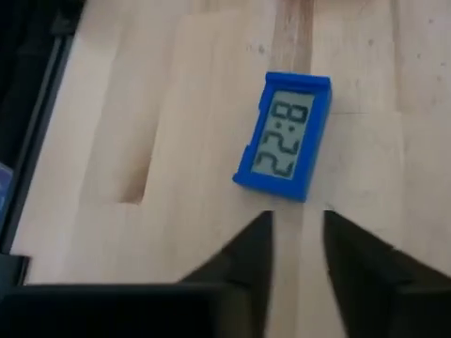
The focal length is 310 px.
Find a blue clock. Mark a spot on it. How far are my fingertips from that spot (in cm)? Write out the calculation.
Where the fingertips would meet: pixel (297, 222), depth ≈ 10.9 cm
Blue clock: pixel (283, 137), depth ≈ 15.4 cm
Ahead = object depth - fingertip depth = 15.4 - 10.9 = 4.5 cm
Right of the fingertips ≈ -0.3 cm
Down from the fingertips ≈ -3.5 cm
Total distance = sqrt(ahead^2 + right^2 + down^2) = sqrt(4.5^2 + (-0.3)^2 + (-3.5)^2) = 5.7 cm
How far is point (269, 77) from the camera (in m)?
0.163
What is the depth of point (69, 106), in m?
0.224
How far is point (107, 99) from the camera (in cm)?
21.5
